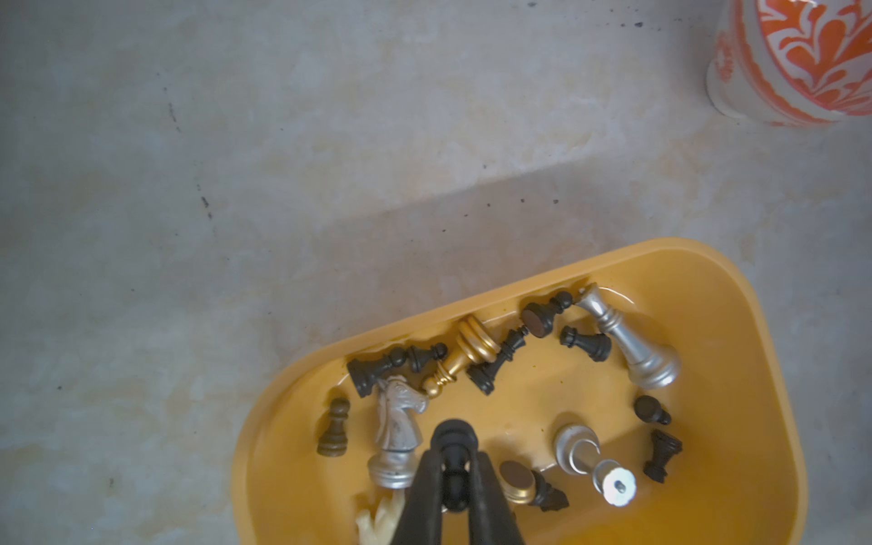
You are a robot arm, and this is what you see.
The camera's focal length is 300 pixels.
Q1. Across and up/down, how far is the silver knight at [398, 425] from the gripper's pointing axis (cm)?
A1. Move the gripper 2.4 cm left and 5.0 cm down.

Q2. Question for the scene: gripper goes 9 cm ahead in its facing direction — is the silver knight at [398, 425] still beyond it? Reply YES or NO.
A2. NO.

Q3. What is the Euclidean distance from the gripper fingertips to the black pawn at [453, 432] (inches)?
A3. The black pawn at [453, 432] is 0.3 in away.

